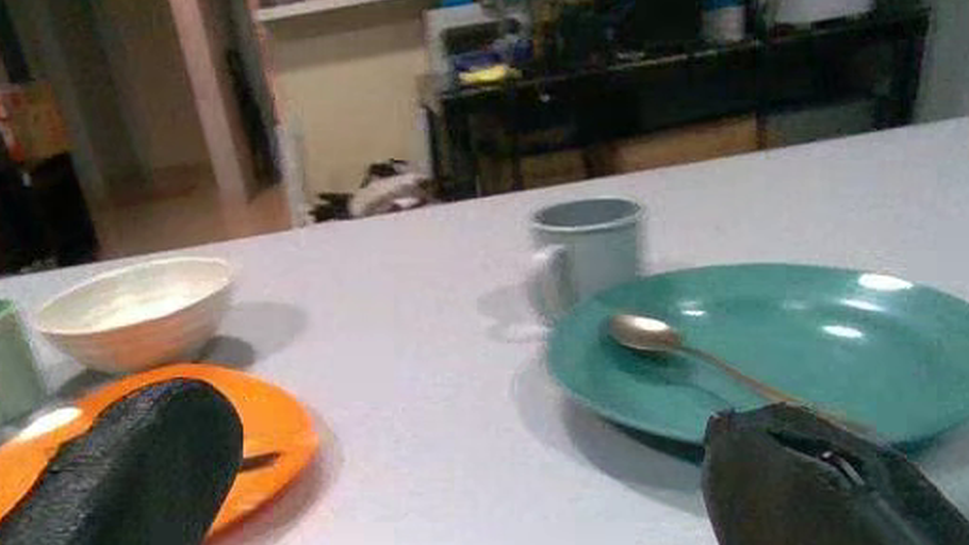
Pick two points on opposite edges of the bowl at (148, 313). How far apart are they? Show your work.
Real size ≈ 12.8 cm
Edge pixels: (47, 339), (228, 294)
Size in pixels = √((228 − 47)² + (339 − 294)²) = 187 px
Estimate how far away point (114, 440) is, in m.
0.076
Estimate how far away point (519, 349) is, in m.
0.526
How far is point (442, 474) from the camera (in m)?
0.408
